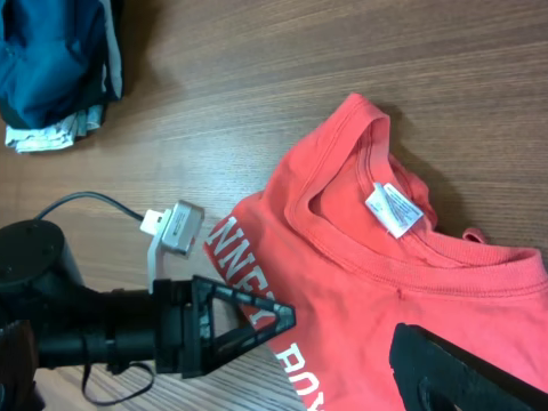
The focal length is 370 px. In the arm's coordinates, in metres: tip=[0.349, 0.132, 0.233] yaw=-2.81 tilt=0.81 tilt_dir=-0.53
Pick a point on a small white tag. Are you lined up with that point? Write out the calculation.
Small white tag: pixel (396, 211)
Where the gripper would land, going straight down: (387, 290)
Error right in the image ~ 0.011 m
Error up in the image ~ 0.056 m
Image right, in the arm's axes = (cos(yaw), sin(yaw)) = (cos(-2.81), sin(-2.81)) = (-0.946, -0.326)
Image up, in the arm's axes = (-sin(yaw), cos(yaw)) = (0.326, -0.946)
Move = error right * image right + error up * image up = 0.011 * (-0.946, -0.326) + 0.056 * (0.326, -0.946) = (0.008, -0.057) m
Goal = tip + move = (0.349, 0.132) + (0.008, -0.057) = (0.357, 0.075) m
Distance to move = sqrt(0.008**2 + (-0.057)**2) = 0.058 m
Lined up (within 0.02 m)? 0.058 >= 0.02, so no
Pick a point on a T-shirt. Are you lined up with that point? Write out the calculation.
T-shirt: pixel (301, 249)
Where the gripper would land, going straight down: (387, 290)
Error right in the image ~ -0.064 m
Error up in the image ~ 0.030 m
Image right, in the arm's axes = (cos(yaw), sin(yaw)) = (cos(-2.81), sin(-2.81)) = (-0.946, -0.326)
Image up, in the arm's axes = (-sin(yaw), cos(yaw)) = (0.326, -0.946)
Move = error right * image right + error up * image up = -0.064 * (-0.946, -0.326) + 0.030 * (0.326, -0.946) = (0.070, -0.008) m
Goal = tip + move = (0.349, 0.132) + (0.070, -0.008) = (0.419, 0.124) m
Distance to move = sqrt(0.070**2 + (-0.008)**2) = 0.070 m
Lined up (within 0.02 m)? 0.070 >= 0.02, so no
